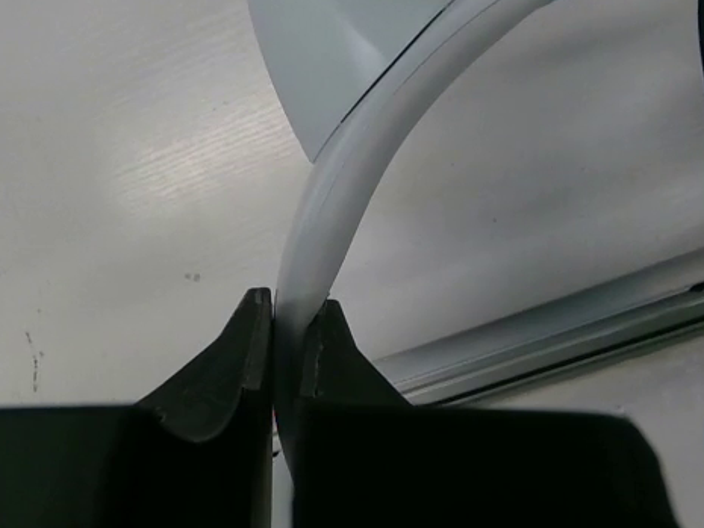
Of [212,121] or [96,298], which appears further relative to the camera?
[96,298]

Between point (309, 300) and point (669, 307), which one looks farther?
point (669, 307)

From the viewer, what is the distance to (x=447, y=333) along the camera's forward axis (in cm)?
33.5

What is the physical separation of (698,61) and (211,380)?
0.30 metres

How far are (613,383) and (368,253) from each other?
14.8cm

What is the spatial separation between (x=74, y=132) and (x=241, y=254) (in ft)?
0.39

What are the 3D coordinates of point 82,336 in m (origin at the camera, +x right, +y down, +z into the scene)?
(-0.165, 0.045, 0.357)

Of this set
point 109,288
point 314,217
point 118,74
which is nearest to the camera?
point 314,217

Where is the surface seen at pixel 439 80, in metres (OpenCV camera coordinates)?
(0.016, -0.034, 0.110)

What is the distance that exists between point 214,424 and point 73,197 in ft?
1.01

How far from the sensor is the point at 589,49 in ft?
0.96

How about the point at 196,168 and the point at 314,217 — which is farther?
the point at 196,168

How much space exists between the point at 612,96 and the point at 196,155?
21.8 cm

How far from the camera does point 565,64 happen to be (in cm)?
29.5

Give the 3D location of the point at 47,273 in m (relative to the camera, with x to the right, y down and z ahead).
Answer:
(-0.184, 0.006, 0.349)

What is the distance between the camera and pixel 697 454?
331mm

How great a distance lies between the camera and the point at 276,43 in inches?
4.90

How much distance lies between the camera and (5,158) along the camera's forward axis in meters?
0.33

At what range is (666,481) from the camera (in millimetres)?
336

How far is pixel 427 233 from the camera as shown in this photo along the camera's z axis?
1.058 ft

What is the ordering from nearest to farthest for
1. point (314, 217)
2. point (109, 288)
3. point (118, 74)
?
point (314, 217) < point (118, 74) < point (109, 288)

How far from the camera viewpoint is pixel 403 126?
0.11m
